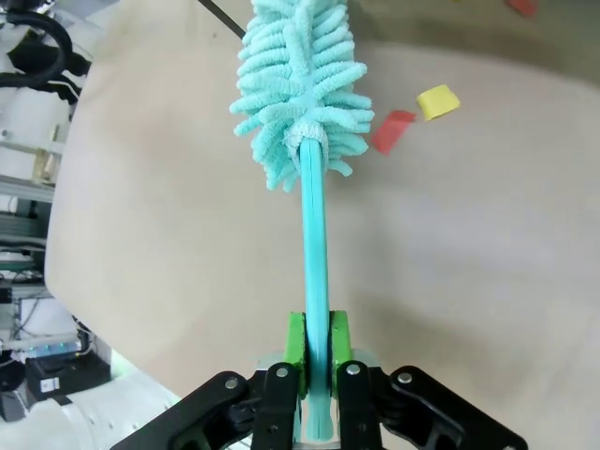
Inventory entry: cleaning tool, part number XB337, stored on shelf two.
I want to know how far the handle at (314,235) is from the camera. In millimeters, please. No need to be exact.
Answer: 135 millimeters.
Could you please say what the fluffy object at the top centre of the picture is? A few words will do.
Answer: The head of a duster
I want to know how far the yellow scrap at (438,99) is from the camera. In millimeters, please. No need to be exact.
Answer: 251 millimeters.
How far does the red scrap at (393,129) lie from the point of view of this shot in millimeters? No need to be exact.
Answer: 270 millimeters.
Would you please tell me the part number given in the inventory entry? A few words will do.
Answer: XB337
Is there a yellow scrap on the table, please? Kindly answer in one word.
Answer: Yes
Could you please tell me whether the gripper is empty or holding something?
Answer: Holding something
